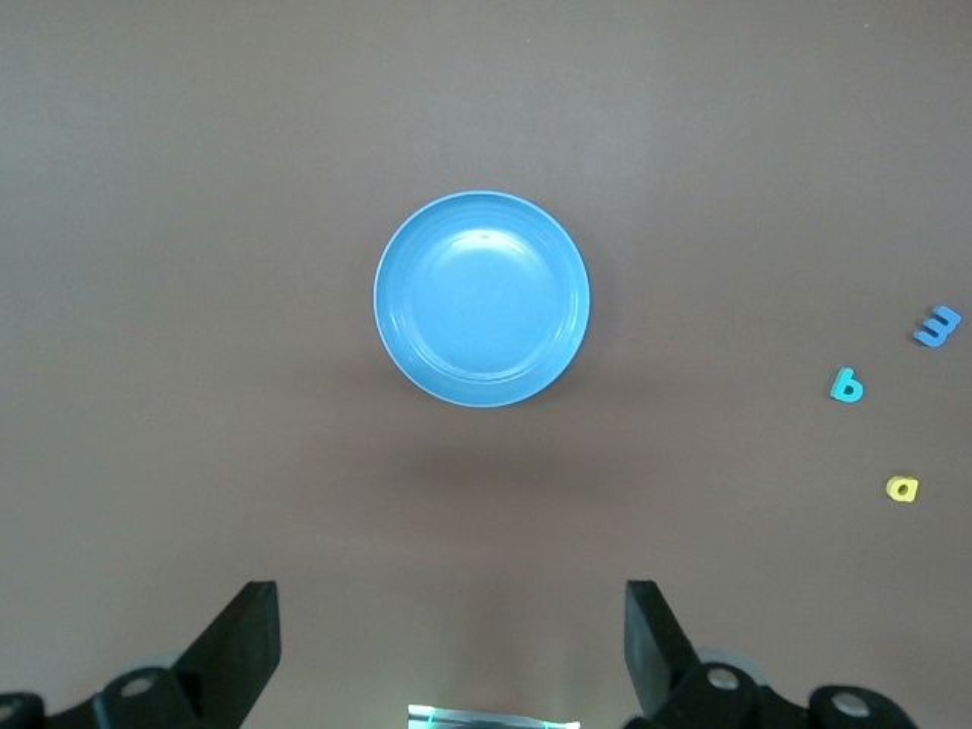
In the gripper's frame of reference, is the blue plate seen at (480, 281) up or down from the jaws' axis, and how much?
Move the gripper 11.1 centimeters up.
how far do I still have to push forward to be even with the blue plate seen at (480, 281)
Looks like 39.8 centimeters.
